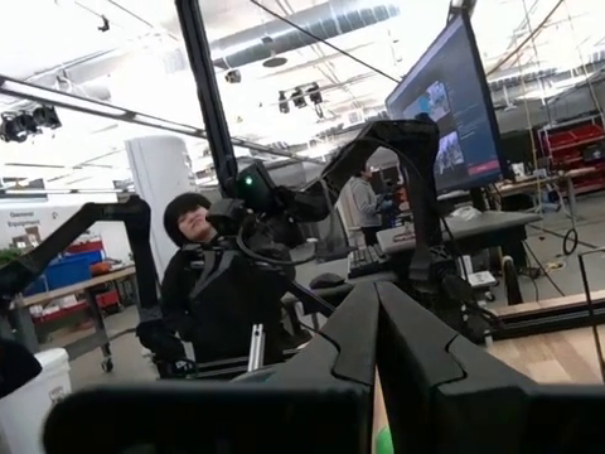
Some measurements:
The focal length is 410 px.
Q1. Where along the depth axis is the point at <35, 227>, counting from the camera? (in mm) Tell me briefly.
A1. The z-distance from the camera to the point at <35, 227> is 4708 millimeters.

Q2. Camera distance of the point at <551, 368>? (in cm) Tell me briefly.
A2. The camera sees the point at <551, 368> at a depth of 56.6 centimeters.

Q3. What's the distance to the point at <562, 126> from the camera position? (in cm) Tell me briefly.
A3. The camera sees the point at <562, 126> at a depth of 467.8 centimeters.

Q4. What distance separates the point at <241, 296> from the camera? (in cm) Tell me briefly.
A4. From where the picture was taken, the point at <241, 296> is about 87.6 centimeters away.

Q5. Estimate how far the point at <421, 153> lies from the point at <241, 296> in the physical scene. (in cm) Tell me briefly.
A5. The point at <241, 296> and the point at <421, 153> sit about 46.5 centimeters from each other.

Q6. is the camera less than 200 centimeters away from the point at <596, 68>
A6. No.

